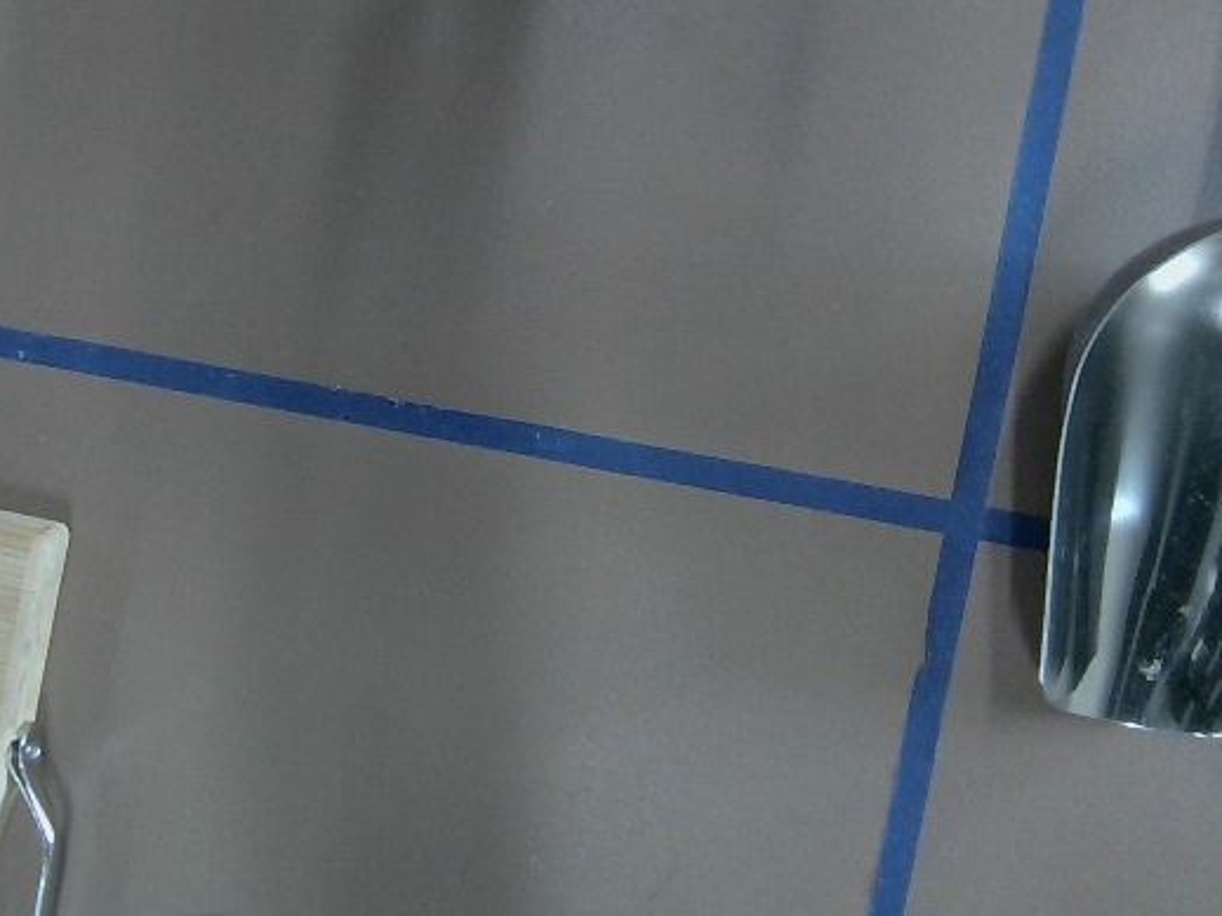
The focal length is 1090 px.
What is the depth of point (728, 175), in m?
0.321
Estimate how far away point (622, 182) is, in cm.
32.3
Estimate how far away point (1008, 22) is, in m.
0.313
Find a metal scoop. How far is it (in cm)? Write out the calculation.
Location: (1138, 519)
Opposite edges: (1130, 264), (1130, 726)
Size in pixels = 726 − 264 = 462 px
True size ≈ 13.0 cm
Distance from the camera = focal length × true size ÷ size in pixels = 1090 × 13.0 ÷ 462 = 30.7 cm
